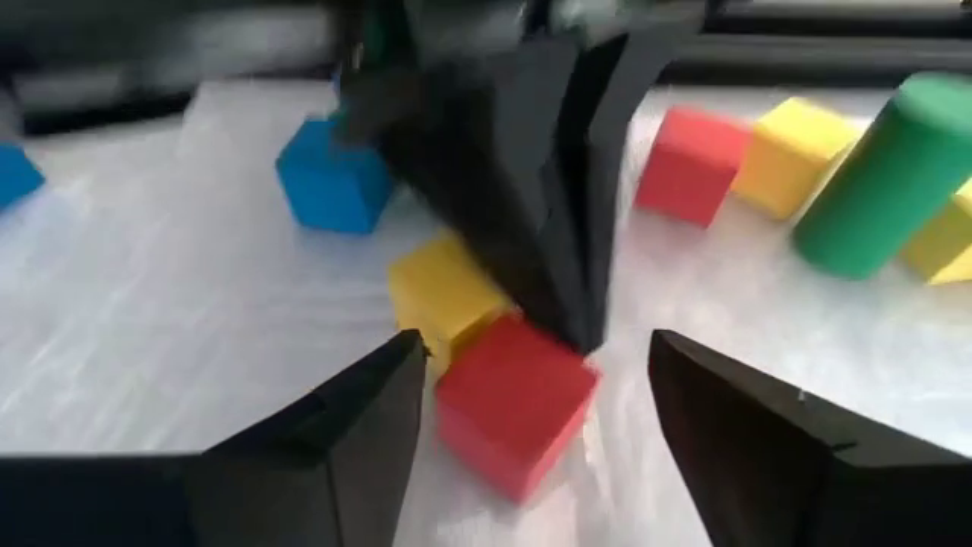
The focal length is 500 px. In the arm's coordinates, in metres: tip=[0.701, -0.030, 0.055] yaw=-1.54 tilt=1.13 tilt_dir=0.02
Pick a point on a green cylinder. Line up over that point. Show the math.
Green cylinder: pixel (905, 167)
Going straight down, the gripper lands at: (530, 375)
Gap right in the image: about 0.119 m
Gap up in the image: about 0.065 m
Image right, in the arm's axes = (cos(yaw), sin(yaw)) = (cos(-1.54), sin(-1.54)) = (0.031, -1.000)
Image up, in the arm's axes = (-sin(yaw), cos(yaw)) = (1.000, 0.031)
Move = gap right * image right + gap up * image up = 0.119 * (0.031, -1.000) + 0.065 * (1.000, 0.031) = (0.069, -0.117) m
New position = tip + move = (0.701, -0.030) + (0.069, -0.117) = (0.770, -0.147) m
Length of the move = sqrt(0.069^2 + (-0.117)^2) = 0.136 m
Lined up to begin with (within 0.02 m)? 0.136 >= 0.02, so no
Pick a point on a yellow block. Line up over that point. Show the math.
Yellow block: pixel (447, 298)
Going straight down, the gripper lands at: (530, 375)
Gap right in the image: about -0.019 m
Gap up in the image: about 0.018 m
Image right, in the arm's axes = (cos(yaw), sin(yaw)) = (cos(-1.54), sin(-1.54)) = (0.031, -1.000)
Image up, in the arm's axes = (-sin(yaw), cos(yaw)) = (1.000, 0.031)
Move = gap right * image right + gap up * image up = -0.019 * (0.031, -1.000) + 0.018 * (1.000, 0.031) = (0.017, 0.020) m
New position = tip + move = (0.701, -0.030) + (0.017, 0.020) = (0.718, -0.010) m
Length of the move = sqrt(0.017^2 + 0.020^2) = 0.026 m
Lined up to begin with (within 0.02 m)? 0.026 >= 0.02, so no
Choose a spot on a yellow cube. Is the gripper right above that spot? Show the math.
Yellow cube: pixel (805, 135)
Going straight down, the gripper lands at: (530, 375)
Gap right in the image: about 0.106 m
Gap up in the image: about 0.098 m
Image right, in the arm's axes = (cos(yaw), sin(yaw)) = (cos(-1.54), sin(-1.54)) = (0.031, -1.000)
Image up, in the arm's axes = (-sin(yaw), cos(yaw)) = (1.000, 0.031)
Move = gap right * image right + gap up * image up = 0.106 * (0.031, -1.000) + 0.098 * (1.000, 0.031) = (0.101, -0.103) m
New position = tip + move = (0.701, -0.030) + (0.101, -0.103) = (0.802, -0.133) m
Length of the move = sqrt(0.101^2 + (-0.103)^2) = 0.144 m
Lined up (within 0.02 m)? 0.144 >= 0.02, so no
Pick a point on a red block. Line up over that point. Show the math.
Red block: pixel (693, 161)
Going straight down, the gripper lands at: (530, 375)
Gap right in the image: about 0.064 m
Gap up in the image: about 0.088 m
Image right, in the arm's axes = (cos(yaw), sin(yaw)) = (cos(-1.54), sin(-1.54)) = (0.031, -1.000)
Image up, in the arm's axes = (-sin(yaw), cos(yaw)) = (1.000, 0.031)
Move = gap right * image right + gap up * image up = 0.064 * (0.031, -1.000) + 0.088 * (1.000, 0.031) = (0.090, -0.061) m
New position = tip + move = (0.701, -0.030) + (0.090, -0.061) = (0.791, -0.091) m
Length of the move = sqrt(0.090^2 + (-0.061)^2) = 0.109 m
Lined up to begin with (within 0.02 m)? 0.109 >= 0.02, so no
